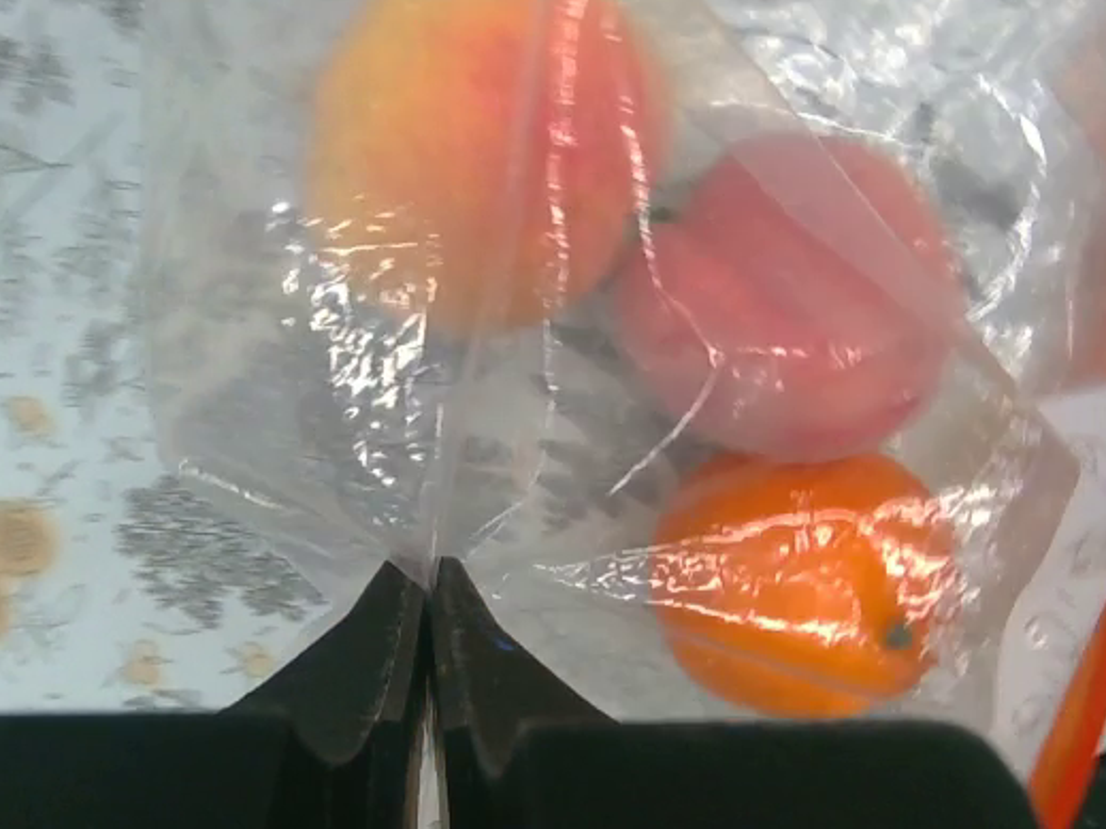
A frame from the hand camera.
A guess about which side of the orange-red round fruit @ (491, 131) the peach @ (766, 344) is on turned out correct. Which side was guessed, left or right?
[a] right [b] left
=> a
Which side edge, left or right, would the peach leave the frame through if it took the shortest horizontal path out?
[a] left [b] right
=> b
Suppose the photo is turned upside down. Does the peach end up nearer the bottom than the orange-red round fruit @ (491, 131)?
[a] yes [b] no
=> b
